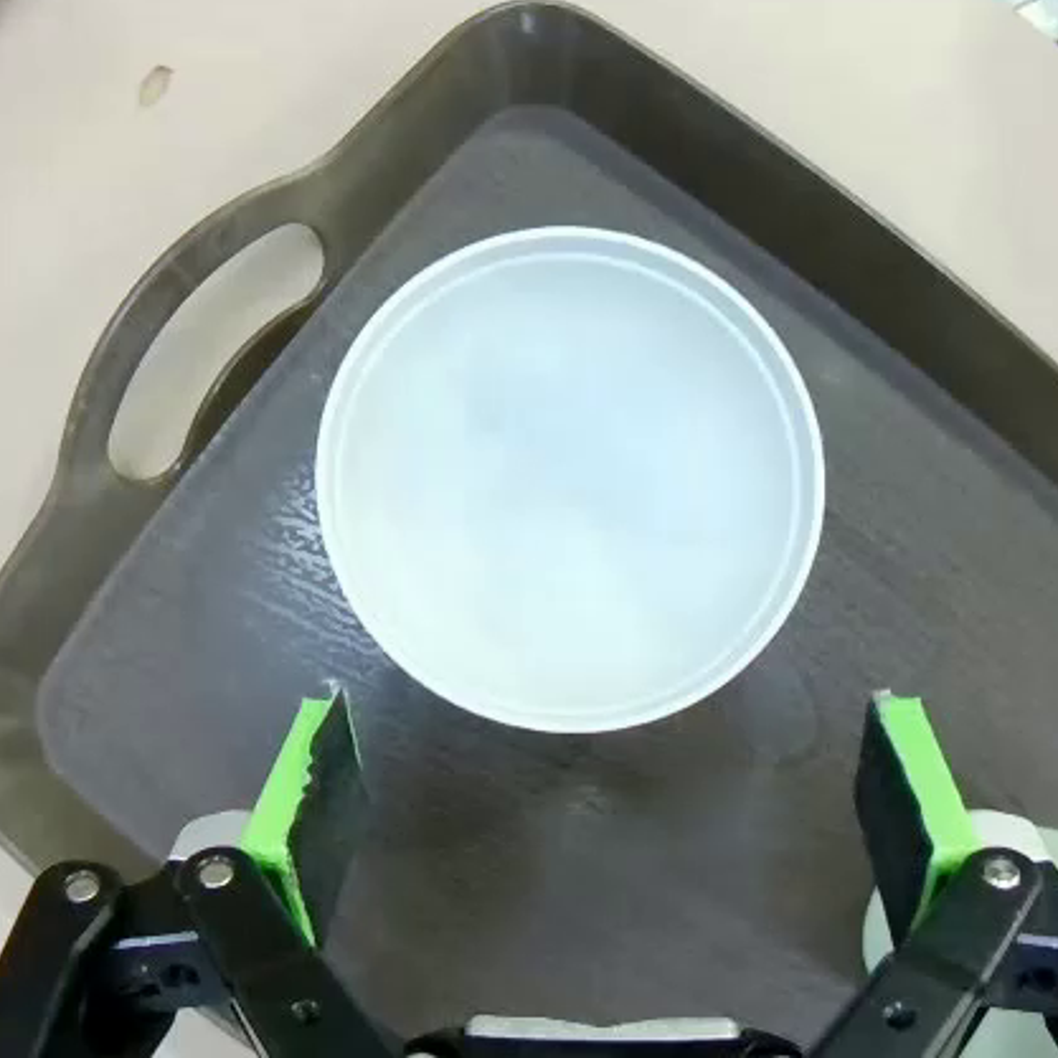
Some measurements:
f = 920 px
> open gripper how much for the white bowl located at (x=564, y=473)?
0.11 m
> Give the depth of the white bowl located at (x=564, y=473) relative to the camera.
0.24 m
